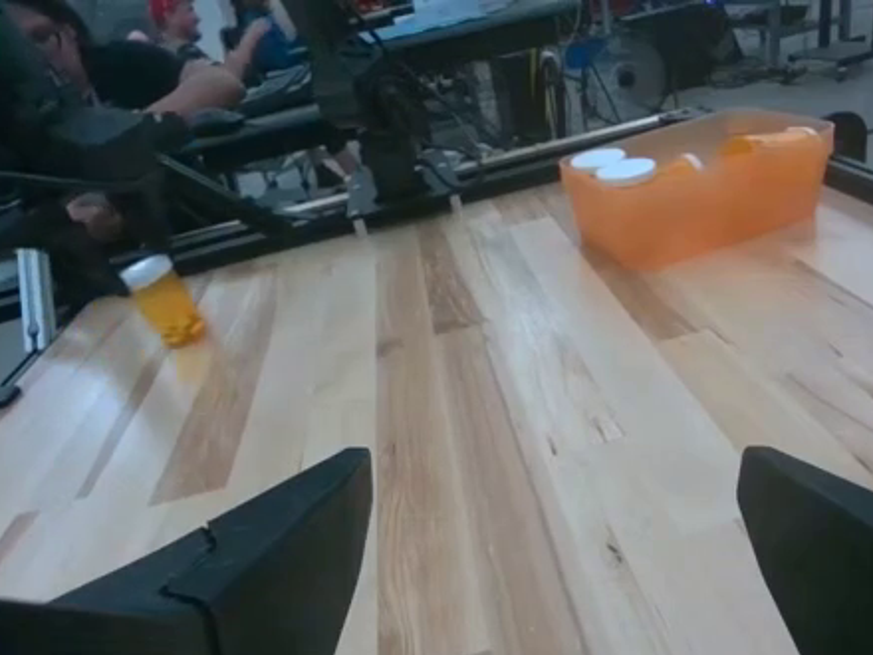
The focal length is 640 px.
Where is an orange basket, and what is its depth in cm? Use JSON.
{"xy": [721, 195], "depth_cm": 48.1}
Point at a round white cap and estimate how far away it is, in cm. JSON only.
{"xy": [610, 155], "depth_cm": 52.9}
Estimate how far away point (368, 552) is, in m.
0.30
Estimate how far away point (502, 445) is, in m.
0.34
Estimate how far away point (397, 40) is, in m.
1.11
